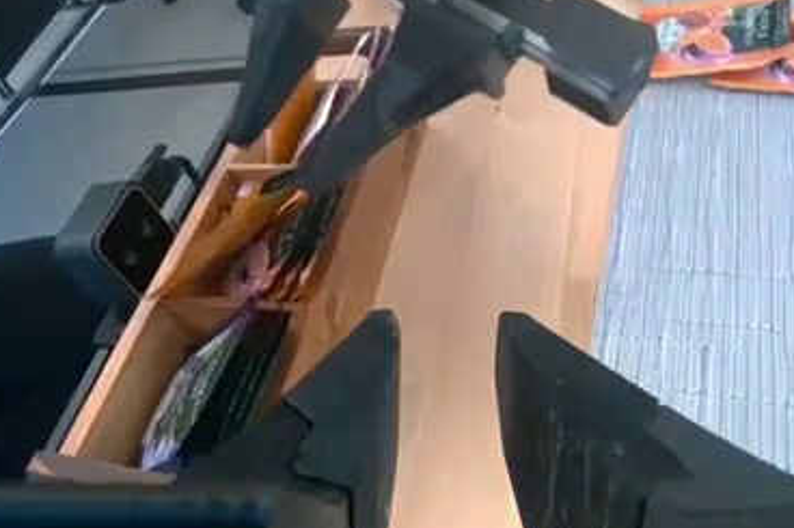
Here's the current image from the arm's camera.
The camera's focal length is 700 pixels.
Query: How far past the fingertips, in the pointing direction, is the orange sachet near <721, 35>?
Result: 11.3 inches
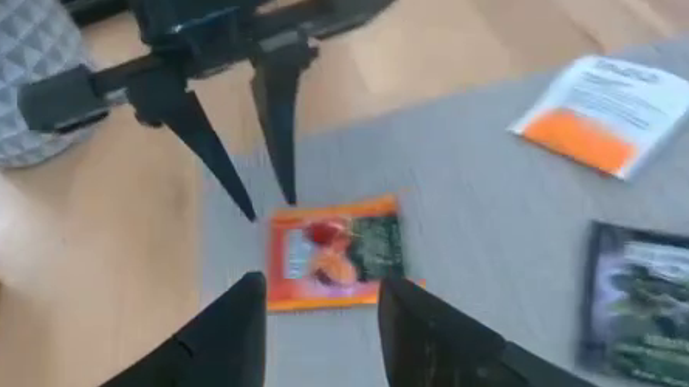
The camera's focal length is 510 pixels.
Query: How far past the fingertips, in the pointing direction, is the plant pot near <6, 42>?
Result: 10.7 inches
